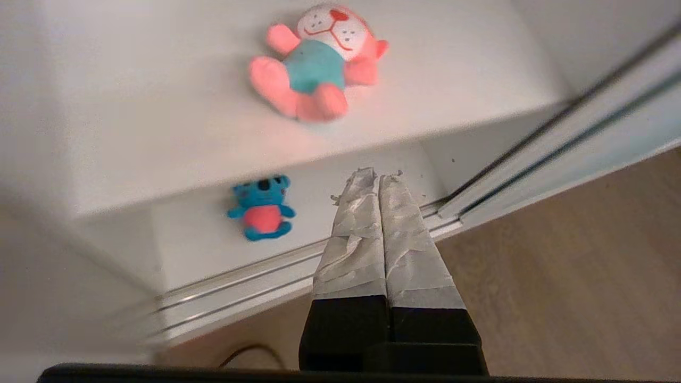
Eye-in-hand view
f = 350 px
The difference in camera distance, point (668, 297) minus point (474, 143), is 34.4 centimeters.
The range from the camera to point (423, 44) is 58.6 centimeters.
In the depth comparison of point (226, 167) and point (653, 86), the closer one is point (226, 167).
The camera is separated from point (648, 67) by 48.9 centimeters.
